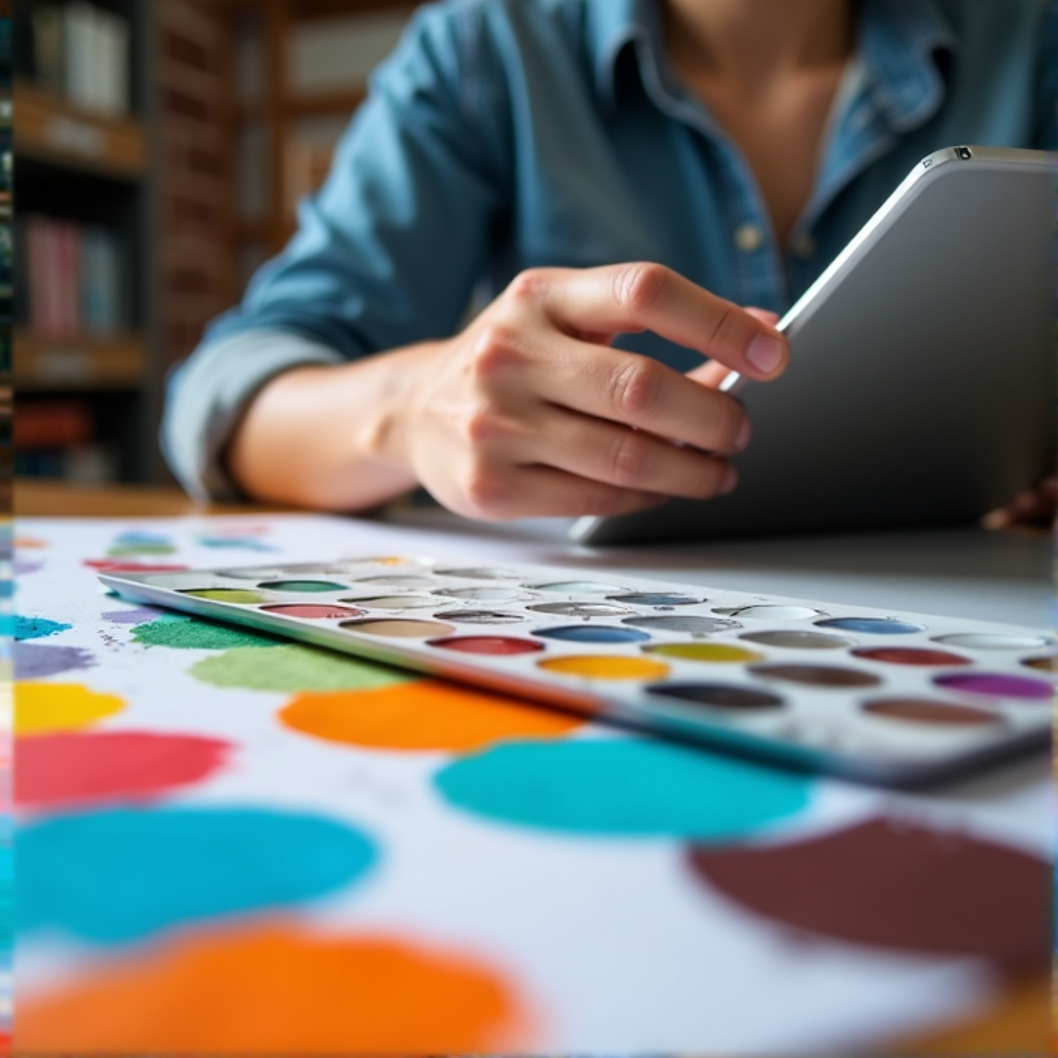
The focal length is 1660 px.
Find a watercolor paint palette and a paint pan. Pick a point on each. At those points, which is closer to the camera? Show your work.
Watercolor paint palette: at (669, 658), depth ≈ 39.7 cm
Paint pan: at (931, 711), depth ≈ 34.6 cm
Compare the depths: 34.6 < 39.7
Closer: paint pan
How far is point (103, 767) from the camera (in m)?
0.339
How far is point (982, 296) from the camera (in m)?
0.624
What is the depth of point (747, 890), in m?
0.288
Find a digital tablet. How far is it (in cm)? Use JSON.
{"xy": [901, 371], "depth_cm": 64.5}
